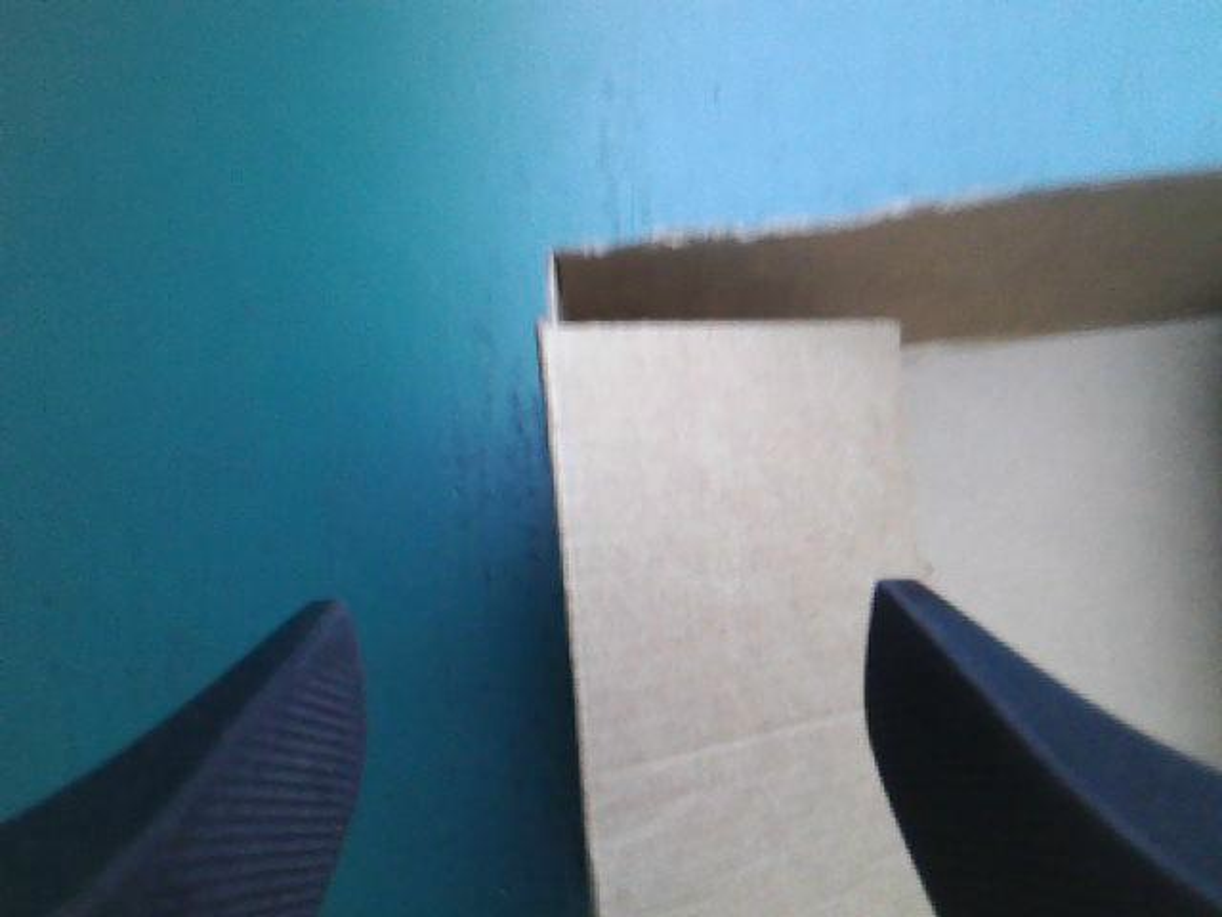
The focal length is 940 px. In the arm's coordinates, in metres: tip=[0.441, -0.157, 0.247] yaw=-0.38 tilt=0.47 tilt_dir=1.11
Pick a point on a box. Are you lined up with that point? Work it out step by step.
Box: pixel (961, 396)
Where the gripper would land: (587, 568)
Offset right in the picture ≈ 0.122 m
Offset up in the picture ≈ 0.052 m
Picture right, in the arm's axes = (cos(yaw), sin(yaw)) = (cos(-0.38), sin(-0.38)) = (0.929, -0.371)
Picture up, in the arm's axes = (-sin(yaw), cos(yaw)) = (0.371, 0.929)
Move = offset right × picture right + offset up × picture up = 0.122 × (0.929, -0.371) + 0.052 × (0.371, 0.929) = (0.133, 0.003) m
Goal = tip + move = (0.441, -0.157) + (0.133, 0.003) = (0.574, -0.154) m
Length of the move = √(0.133² + 0.003²) = 0.133 m
Lined up (within 0.02 m)? 0.133 ≥ 0.02, so no
